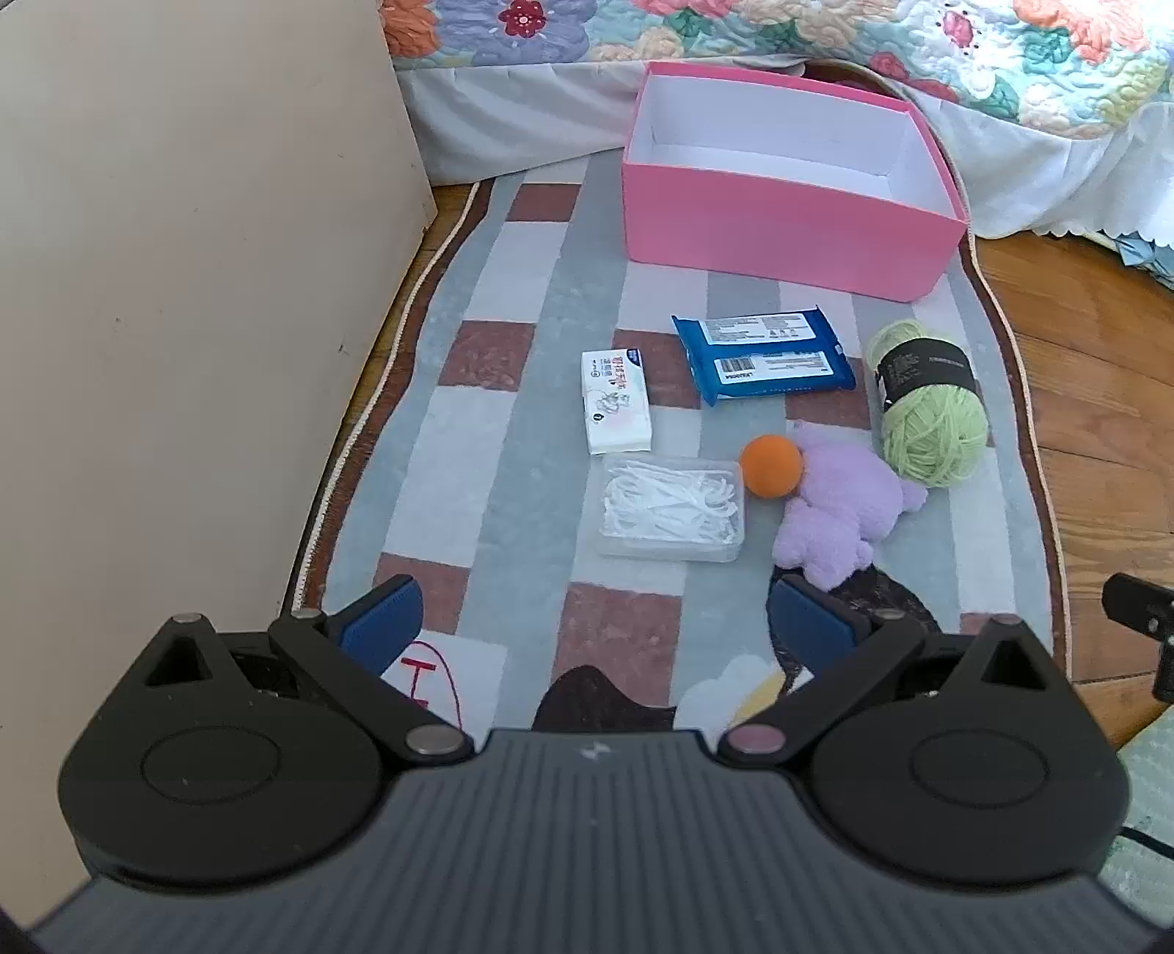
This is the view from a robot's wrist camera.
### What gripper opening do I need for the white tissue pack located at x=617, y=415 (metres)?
approximately 0.043 metres

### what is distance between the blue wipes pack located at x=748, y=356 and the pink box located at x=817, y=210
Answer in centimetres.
approximately 13.1 centimetres

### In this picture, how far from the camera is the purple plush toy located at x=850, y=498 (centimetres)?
approximately 32.6 centimetres

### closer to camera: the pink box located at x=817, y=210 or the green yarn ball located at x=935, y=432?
the green yarn ball

